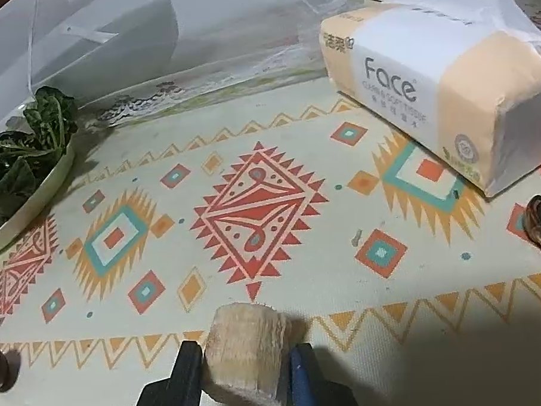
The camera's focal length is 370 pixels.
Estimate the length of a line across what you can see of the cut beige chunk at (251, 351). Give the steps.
Real size ≈ 3.3 cm
Opposite edges: (241, 401), (261, 304)
Size in the image = √((261 - 241)² + (401 - 304)²) = 99 px
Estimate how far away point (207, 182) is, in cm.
21.8
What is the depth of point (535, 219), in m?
0.114
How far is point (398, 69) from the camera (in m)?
0.145
